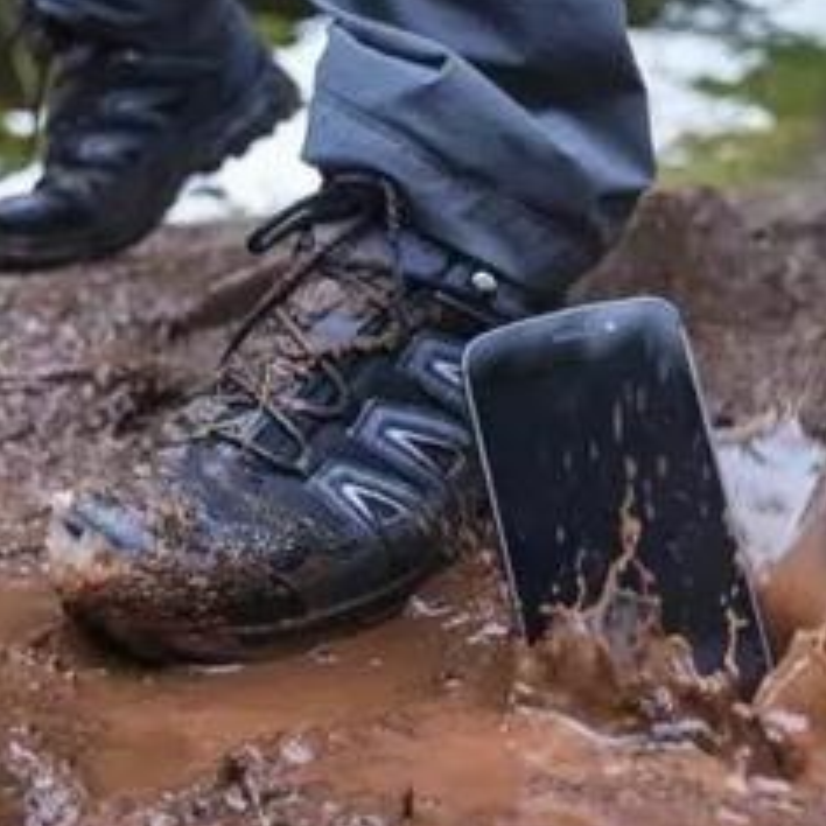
Depth reading at the smartphone near <610, 474>, in m? No need to be exact.
0.88 m

What's the range from the camera to the pant cuff near <449, 197>, in m? No need to be exact.
0.97 m

How far away from the viewer does the muddy hiking boot near <302, 449> sit, in m? No need to be exact.
0.95 m

Give the depth of the point at <386, 96> relative to the camera. (in m) No need to be exact.
0.98 m

How far does the point at <201, 649> lie from the point of view of this shot, in m? No need to be exact.
0.91 m

